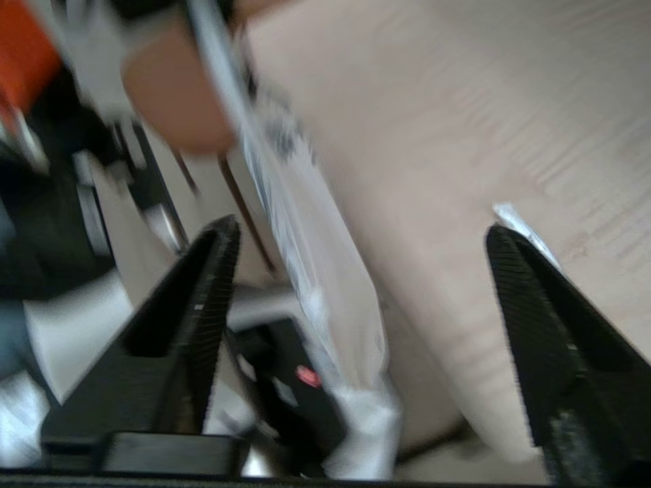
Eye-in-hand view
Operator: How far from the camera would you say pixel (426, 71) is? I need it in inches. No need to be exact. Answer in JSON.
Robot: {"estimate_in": 16}
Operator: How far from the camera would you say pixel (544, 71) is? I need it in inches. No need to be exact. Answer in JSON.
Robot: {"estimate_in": 15}
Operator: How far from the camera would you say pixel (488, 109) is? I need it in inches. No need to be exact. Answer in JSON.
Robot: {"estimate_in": 14}
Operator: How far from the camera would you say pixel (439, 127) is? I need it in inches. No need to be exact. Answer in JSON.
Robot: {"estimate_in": 14}
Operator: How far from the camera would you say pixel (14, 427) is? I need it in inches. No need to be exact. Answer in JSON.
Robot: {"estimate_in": 17}
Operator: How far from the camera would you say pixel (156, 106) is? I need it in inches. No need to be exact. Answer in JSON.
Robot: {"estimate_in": 36}
